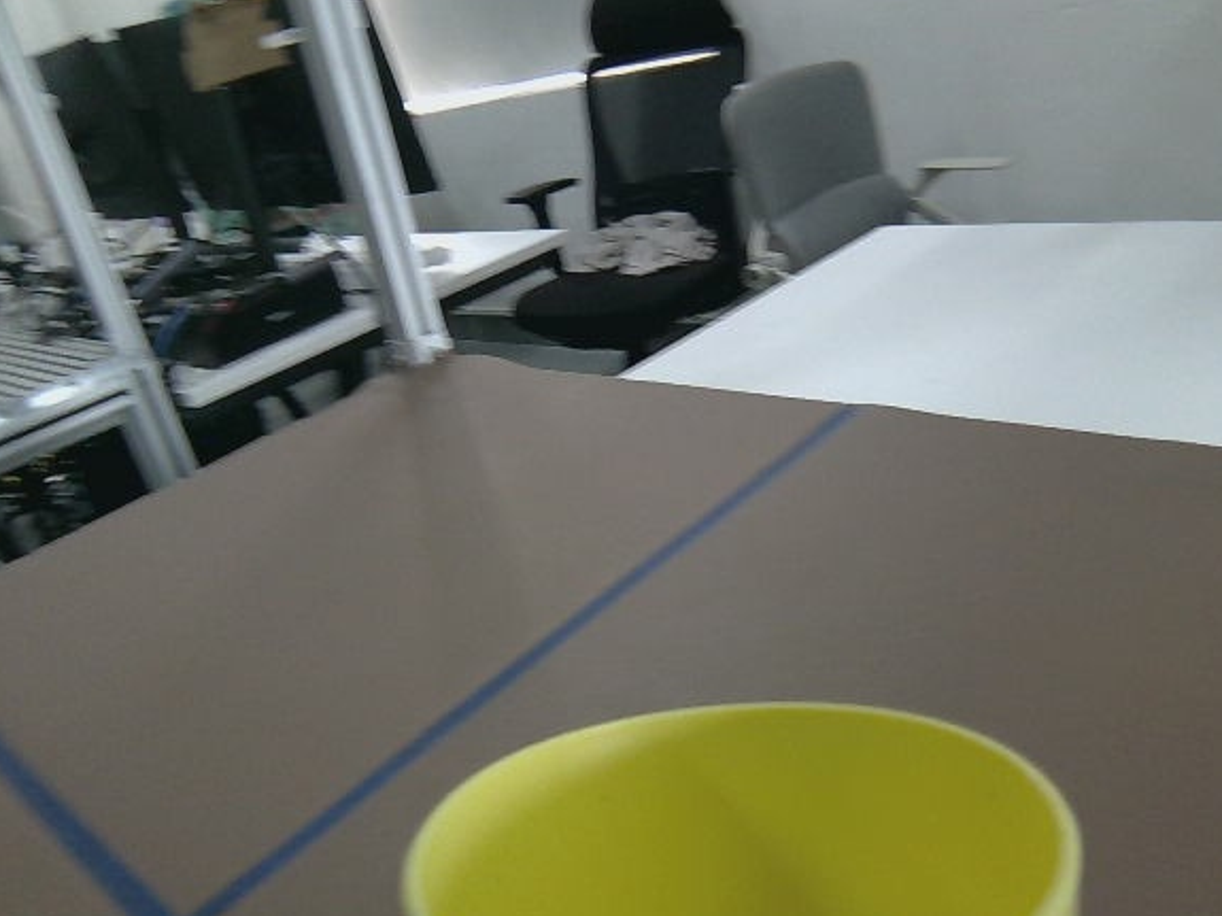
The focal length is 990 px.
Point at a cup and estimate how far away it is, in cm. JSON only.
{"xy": [761, 855], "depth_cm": 14.4}
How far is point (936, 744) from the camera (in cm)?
13.7
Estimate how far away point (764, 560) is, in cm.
45.0
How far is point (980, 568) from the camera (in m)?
0.406
